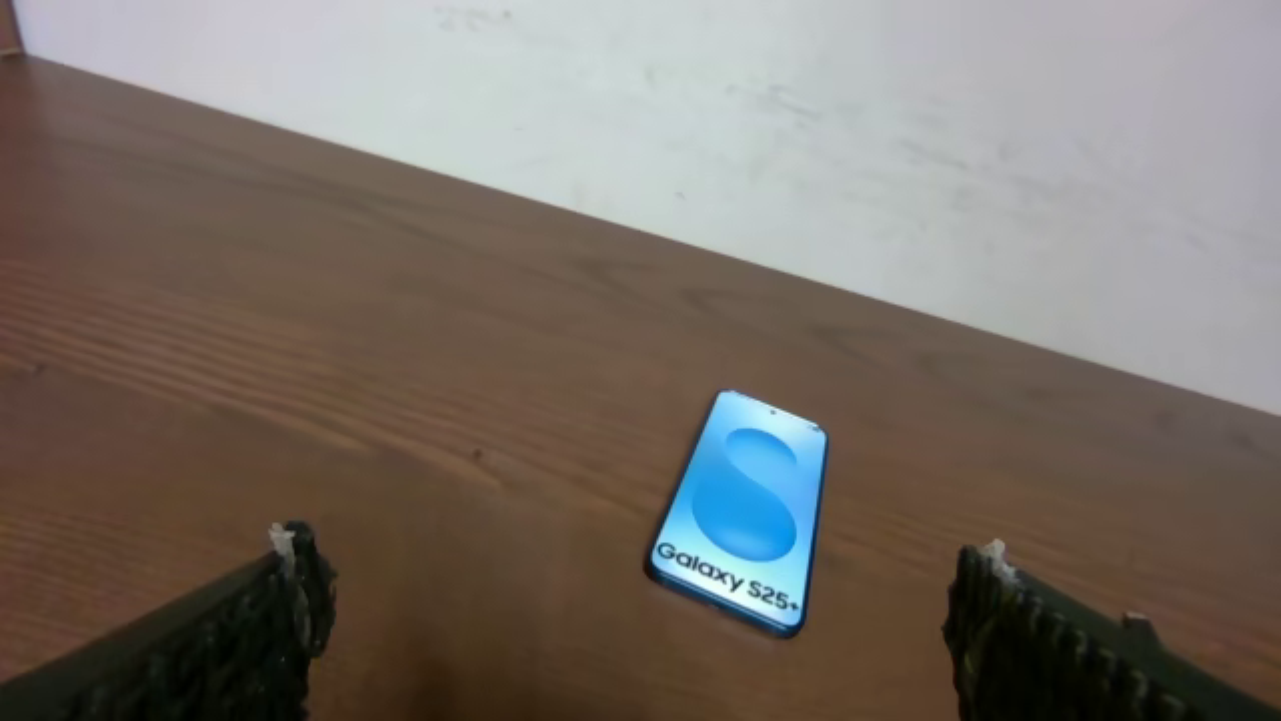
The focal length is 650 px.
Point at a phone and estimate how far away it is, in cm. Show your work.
Location: (731, 549)
Edge pixels: (682, 479), (815, 537)
Span in pixels = sqrt((815 - 682)^2 + (537 - 479)^2) = 145 px
Real span ≈ 7.3 cm
Depth = focal length * real span / span in pixels = 650 * 7.3 / 145 = 32.7 cm
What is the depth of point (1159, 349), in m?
0.646
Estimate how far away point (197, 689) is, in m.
0.071
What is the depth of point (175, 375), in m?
0.312
